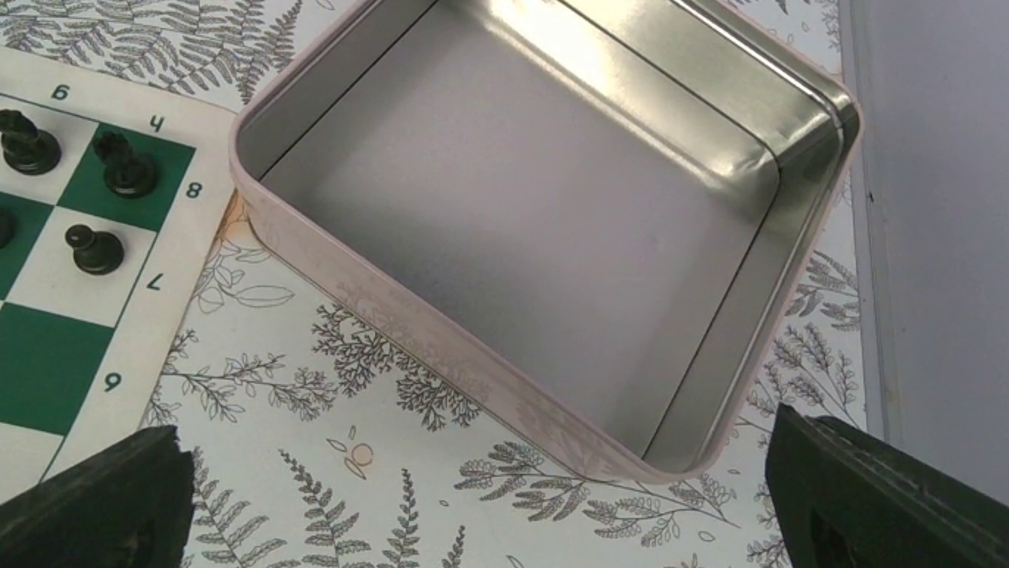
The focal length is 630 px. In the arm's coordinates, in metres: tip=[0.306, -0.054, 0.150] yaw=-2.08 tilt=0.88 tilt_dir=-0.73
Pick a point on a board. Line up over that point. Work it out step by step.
Board: pixel (12, 346)
Where the gripper would land: (397, 486)
Error right in the picture ≈ -0.131 m
Error up in the picture ≈ 0.042 m
Picture right, in the arm's axes = (cos(yaw), sin(yaw)) = (cos(-2.08), sin(-2.08)) = (-0.487, -0.873)
Picture up, in the arm's axes = (-sin(yaw), cos(yaw)) = (0.873, -0.487)
Move = error right · picture right + error up · picture up = -0.131 · (-0.487, -0.873) + 0.042 · (0.873, -0.487) = (0.100, 0.094) m
Target = tip + move = (0.306, -0.054) + (0.100, 0.094) = (0.406, 0.040) m
Distance to move = √(0.100² + 0.094²) = 0.137 m
Lined up to begin with (within 0.02 m)? 0.137 ≥ 0.02, so no
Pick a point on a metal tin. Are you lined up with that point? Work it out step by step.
Metal tin: pixel (540, 155)
Where the gripper would land: (397, 486)
Error right in the picture ≈ 0.055 m
Error up in the picture ≈ 0.137 m
Picture right, in the arm's axes = (cos(yaw), sin(yaw)) = (cos(-2.08), sin(-2.08)) = (-0.487, -0.873)
Picture up, in the arm's axes = (-sin(yaw), cos(yaw)) = (0.873, -0.487)
Move = error right · picture right + error up · picture up = 0.055 · (-0.487, -0.873) + 0.137 · (0.873, -0.487) = (0.093, -0.115) m
Target = tip + move = (0.306, -0.054) + (0.093, -0.115) = (0.399, -0.169) m
Distance to move = √(0.093² + (-0.115)²) = 0.148 m
Lined up (within 0.02 m)? 0.148 ≥ 0.02, so no
